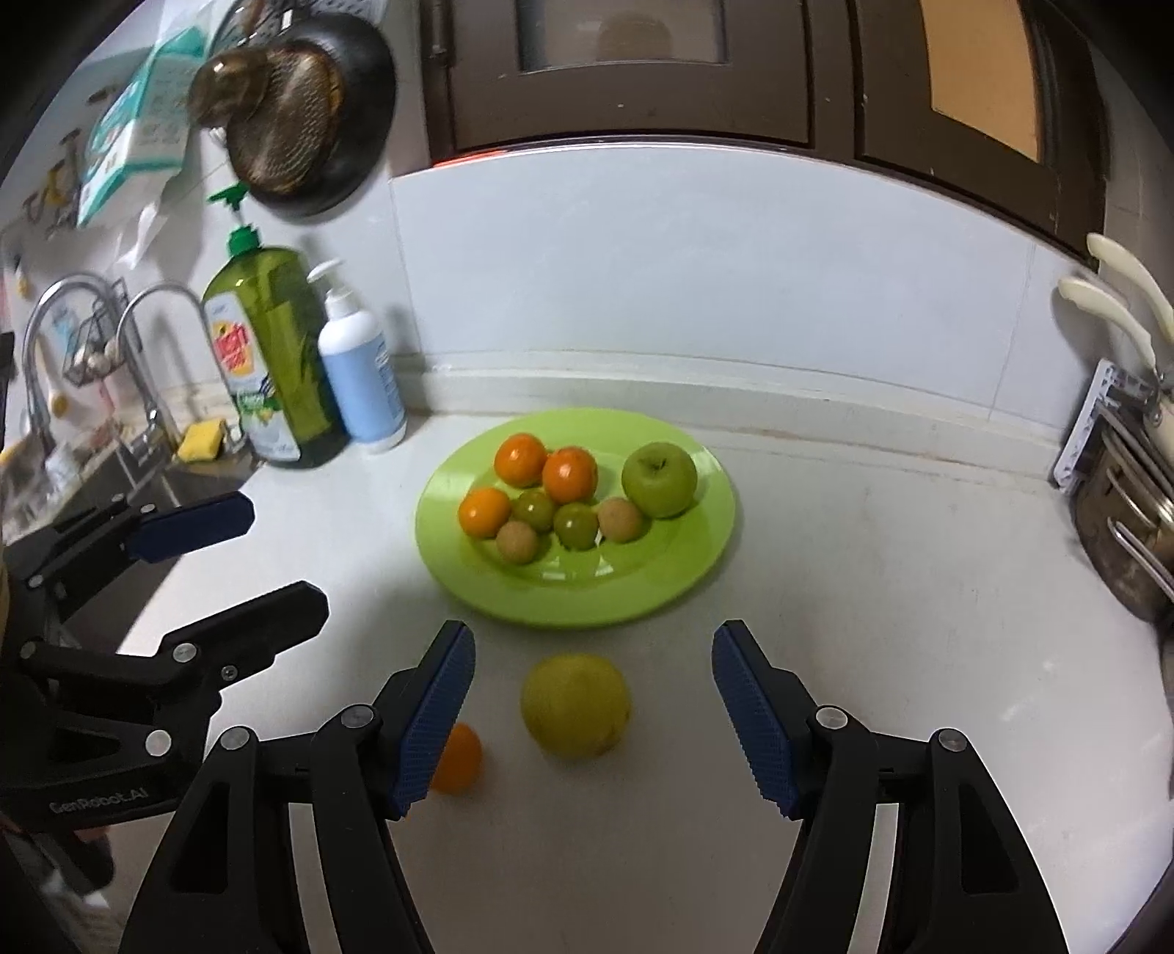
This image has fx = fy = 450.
**Question:** Listing the soap bottle at 352,343 and the green apple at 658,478 by position from left to right, someone accidentally reversed the order. Which ended up first, the green apple or the soap bottle at 352,343?
A) the soap bottle B) the green apple
**Answer:** B

**Question:** If pixel rows were numbered from the bottom of the photo upward, which of the green apple or the large yellow-green fruit at 577,704 would sit on a higher-numbered row?
A) the green apple B) the large yellow-green fruit
**Answer:** A

**Question:** Rotating the image by a full turn, which half holds the green bottle at 263,310, right or left?
A) right B) left
**Answer:** B

**Question:** Is the green bottle at 263,310 lost if only the right half of the frame is kept?
A) yes B) no
**Answer:** A

**Question:** If the camera image were flipped horizontally, on which side of the soap bottle at 352,343 would the green apple appear, left or right?
A) left B) right
**Answer:** A

**Question:** In a camera coordinate system whose z axis points into the scene, would the large yellow-green fruit at 577,704 sit at a higher z than the green bottle at 263,310?
A) yes B) no
**Answer:** B

